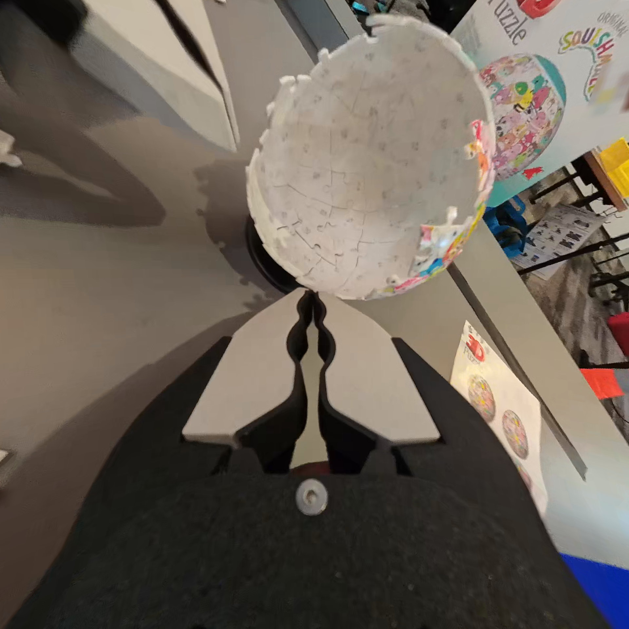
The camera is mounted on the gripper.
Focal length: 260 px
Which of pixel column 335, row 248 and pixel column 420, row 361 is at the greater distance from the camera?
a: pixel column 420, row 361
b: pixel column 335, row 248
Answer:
b
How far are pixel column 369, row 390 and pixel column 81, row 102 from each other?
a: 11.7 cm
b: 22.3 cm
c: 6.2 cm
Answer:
b
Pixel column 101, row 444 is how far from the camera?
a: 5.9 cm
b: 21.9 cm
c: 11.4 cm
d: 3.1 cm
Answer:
c
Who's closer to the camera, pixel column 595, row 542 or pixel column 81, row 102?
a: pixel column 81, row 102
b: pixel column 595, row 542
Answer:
a
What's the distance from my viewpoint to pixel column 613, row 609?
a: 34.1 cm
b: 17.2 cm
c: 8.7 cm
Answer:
b
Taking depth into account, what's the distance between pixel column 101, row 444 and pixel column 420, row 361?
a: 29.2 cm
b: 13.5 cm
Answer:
b
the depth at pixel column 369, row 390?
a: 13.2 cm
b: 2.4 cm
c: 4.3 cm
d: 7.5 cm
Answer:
d
